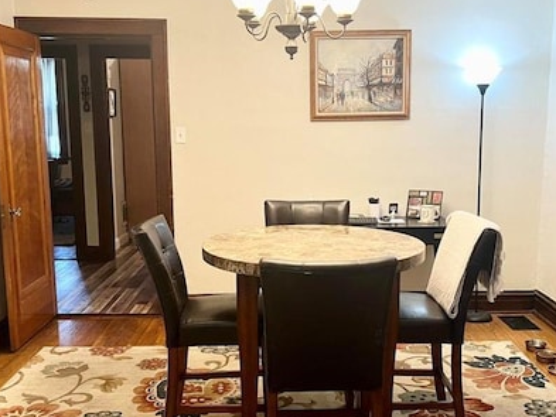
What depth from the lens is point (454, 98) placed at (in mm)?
4524

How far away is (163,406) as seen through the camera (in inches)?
126

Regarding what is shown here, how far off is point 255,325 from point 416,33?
2.75m

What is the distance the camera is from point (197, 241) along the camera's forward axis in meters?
4.70

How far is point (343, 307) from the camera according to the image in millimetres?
2117

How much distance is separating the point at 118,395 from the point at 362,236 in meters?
1.51

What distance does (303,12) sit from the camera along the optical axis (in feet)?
8.19

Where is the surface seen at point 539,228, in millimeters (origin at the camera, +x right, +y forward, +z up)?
(1865, 4602, -141)

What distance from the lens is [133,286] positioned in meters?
5.60

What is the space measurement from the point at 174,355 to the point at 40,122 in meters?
2.37

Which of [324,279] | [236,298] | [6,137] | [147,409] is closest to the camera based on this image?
[324,279]

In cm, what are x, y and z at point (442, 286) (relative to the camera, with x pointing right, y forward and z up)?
(71, 282, -34)

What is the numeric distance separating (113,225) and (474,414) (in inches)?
180

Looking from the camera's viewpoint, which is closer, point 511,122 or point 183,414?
point 183,414

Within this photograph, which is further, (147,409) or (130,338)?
(130,338)

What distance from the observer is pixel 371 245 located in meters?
2.75

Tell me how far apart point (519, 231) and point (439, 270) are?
6.55ft

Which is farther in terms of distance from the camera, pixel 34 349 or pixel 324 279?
pixel 34 349

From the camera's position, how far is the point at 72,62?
6634 millimetres

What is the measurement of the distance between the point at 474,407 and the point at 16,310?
269 centimetres

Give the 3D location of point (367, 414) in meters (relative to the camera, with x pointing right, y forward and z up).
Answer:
(0.36, 2.58, -0.82)

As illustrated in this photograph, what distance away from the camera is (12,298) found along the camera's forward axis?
3954 mm

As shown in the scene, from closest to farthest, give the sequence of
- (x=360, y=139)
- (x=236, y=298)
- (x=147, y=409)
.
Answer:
(x=236, y=298)
(x=147, y=409)
(x=360, y=139)
